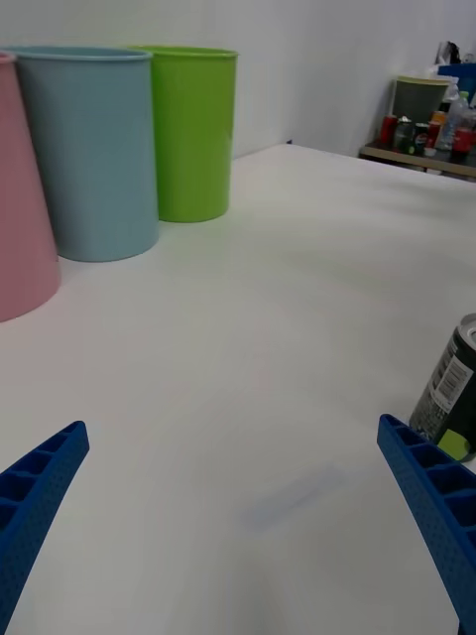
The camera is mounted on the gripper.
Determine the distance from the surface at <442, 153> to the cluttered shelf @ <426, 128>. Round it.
The distance is about 5 inches.
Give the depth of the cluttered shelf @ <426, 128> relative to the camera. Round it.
The depth is 58 inches.
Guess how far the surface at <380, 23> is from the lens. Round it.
Roughly 50 inches from the viewpoint.
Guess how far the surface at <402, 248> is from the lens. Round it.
Looks like 23 inches.
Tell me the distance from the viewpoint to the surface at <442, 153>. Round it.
About 61 inches.
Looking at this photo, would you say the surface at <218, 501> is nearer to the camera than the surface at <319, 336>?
Yes.
